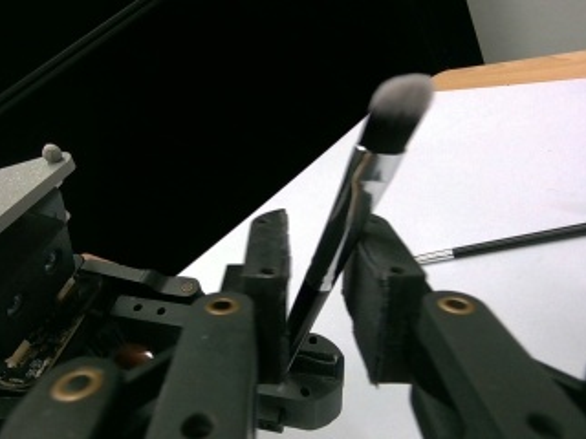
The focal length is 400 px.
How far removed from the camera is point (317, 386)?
12.4 centimetres

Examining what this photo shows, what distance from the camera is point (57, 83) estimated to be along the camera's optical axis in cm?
86.0

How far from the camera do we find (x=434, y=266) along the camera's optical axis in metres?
0.308

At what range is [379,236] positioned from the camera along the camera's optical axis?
90 mm

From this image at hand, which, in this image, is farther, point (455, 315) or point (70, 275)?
point (70, 275)

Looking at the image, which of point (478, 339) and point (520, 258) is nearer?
point (478, 339)

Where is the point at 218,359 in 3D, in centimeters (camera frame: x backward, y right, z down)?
(-5.7, -1.1, 2.0)

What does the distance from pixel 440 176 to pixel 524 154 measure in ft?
0.241

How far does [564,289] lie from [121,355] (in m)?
0.242

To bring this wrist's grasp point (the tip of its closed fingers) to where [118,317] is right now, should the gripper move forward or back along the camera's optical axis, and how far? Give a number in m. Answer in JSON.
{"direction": "forward", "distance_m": 0.038}

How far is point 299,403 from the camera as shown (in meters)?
0.124

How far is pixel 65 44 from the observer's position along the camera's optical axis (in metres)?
0.858

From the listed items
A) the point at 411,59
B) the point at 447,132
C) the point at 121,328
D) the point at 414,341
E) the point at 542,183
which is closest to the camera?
the point at 414,341

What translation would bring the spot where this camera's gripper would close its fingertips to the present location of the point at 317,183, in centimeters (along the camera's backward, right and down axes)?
(-42.0, 2.7, -5.4)

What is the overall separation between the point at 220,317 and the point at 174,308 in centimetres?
9.6

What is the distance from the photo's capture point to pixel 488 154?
1.244 ft

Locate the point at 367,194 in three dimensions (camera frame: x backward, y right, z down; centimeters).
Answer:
(-7.9, 1.5, -0.5)

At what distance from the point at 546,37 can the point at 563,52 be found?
7.7cm

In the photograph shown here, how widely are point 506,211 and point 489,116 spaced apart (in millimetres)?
164

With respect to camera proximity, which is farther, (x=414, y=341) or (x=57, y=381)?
(x=414, y=341)

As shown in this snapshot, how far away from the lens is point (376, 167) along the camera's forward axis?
0.075 metres

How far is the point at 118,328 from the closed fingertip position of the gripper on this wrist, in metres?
0.092

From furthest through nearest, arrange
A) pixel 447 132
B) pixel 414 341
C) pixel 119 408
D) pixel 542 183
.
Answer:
1. pixel 447 132
2. pixel 542 183
3. pixel 414 341
4. pixel 119 408

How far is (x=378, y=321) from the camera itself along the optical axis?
79 millimetres

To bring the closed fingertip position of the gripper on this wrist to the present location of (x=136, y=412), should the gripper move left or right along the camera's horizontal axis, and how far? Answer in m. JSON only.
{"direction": "left", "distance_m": 0.030}

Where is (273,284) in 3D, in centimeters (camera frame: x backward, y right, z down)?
(-7.7, -0.4, 1.3)

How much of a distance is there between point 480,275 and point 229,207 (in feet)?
3.007
